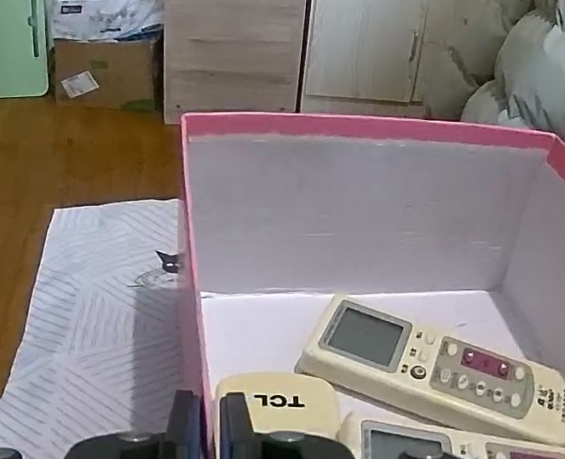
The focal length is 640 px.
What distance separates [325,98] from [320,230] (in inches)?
72.11

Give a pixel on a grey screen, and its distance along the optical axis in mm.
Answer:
(366, 335), 312 mm

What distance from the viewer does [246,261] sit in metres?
0.33

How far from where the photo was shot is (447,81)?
1459 mm

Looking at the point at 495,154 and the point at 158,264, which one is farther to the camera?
the point at 158,264

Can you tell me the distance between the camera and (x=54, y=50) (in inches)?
79.87

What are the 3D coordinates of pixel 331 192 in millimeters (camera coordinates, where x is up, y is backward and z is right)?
(18, -314, 24)

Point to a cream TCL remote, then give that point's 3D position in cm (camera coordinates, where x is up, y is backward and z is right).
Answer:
(278, 410), at (-7.7, -26.4, -0.1)

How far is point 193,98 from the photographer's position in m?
2.06

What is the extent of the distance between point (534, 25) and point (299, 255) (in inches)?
36.97

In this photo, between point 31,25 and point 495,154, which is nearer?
point 495,154

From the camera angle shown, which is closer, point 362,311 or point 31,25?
point 362,311

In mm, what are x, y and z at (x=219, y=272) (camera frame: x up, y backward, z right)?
(-23, -335, -33)

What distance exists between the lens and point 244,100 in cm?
208.3

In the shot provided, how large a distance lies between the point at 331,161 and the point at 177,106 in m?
1.83

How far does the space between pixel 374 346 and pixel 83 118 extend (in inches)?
77.07

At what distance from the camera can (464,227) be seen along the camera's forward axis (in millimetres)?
346

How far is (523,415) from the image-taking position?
0.28 metres

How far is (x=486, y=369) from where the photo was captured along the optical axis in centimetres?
29.9
